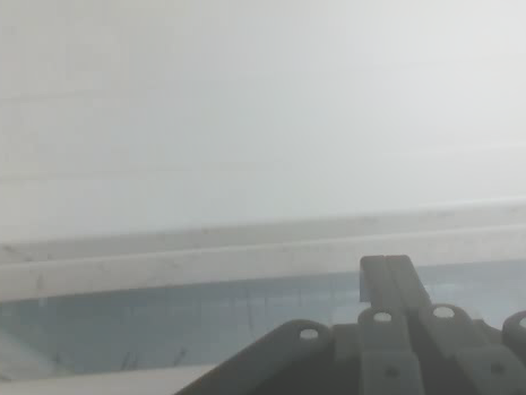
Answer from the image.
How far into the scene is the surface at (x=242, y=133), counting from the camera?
About 0.235 meters.
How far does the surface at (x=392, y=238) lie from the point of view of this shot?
It's roughly 0.223 meters from the lens.
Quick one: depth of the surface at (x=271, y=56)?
It's roughly 0.246 meters from the lens.
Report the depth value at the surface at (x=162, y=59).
Roughly 0.248 meters from the viewpoint.
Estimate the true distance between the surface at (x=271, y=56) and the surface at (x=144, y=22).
Roughly 0.048 meters.
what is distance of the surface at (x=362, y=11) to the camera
Around 0.249 meters.
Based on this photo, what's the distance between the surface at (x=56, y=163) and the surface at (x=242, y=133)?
roughly 0.064 meters
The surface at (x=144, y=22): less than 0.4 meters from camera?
yep
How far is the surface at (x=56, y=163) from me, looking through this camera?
That's 0.233 meters.
